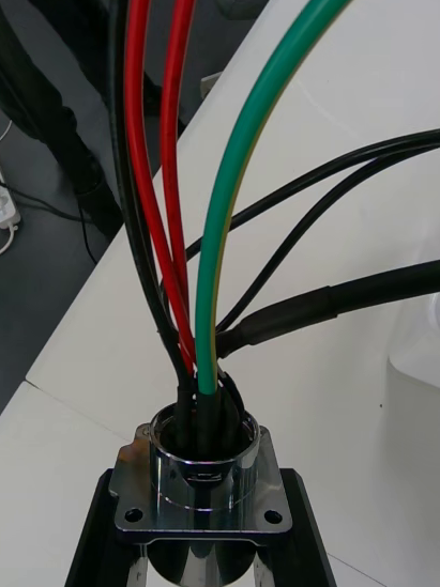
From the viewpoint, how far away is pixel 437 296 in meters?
0.23

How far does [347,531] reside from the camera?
0.908 feet

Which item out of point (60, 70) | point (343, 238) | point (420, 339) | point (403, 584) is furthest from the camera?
point (60, 70)

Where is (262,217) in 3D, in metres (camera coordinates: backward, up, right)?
(-0.384, 0.069, 0.039)

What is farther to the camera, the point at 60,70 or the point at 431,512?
the point at 60,70

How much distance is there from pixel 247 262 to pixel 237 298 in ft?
0.12

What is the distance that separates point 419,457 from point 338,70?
0.38 meters

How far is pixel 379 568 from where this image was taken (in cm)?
26.7

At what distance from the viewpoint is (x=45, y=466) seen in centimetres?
31.2

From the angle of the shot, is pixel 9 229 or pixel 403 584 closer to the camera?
pixel 403 584

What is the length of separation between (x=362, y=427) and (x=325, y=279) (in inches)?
4.71

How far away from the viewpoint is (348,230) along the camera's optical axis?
369mm

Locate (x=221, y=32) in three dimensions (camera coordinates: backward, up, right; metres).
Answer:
(-1.353, 0.851, 0.004)

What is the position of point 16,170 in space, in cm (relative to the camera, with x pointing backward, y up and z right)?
(-133.8, 40.0, -65.9)

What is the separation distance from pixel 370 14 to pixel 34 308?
1.01 meters

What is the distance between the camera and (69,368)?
1.115 feet

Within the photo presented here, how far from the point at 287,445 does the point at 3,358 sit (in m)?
1.00

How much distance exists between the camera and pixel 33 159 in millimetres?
1350

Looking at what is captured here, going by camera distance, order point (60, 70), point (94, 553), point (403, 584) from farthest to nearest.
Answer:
1. point (60, 70)
2. point (403, 584)
3. point (94, 553)

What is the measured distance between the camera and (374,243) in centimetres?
36.2

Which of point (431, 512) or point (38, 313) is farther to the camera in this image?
point (38, 313)

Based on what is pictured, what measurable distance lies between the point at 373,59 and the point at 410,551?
0.45 m

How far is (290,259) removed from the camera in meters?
0.36
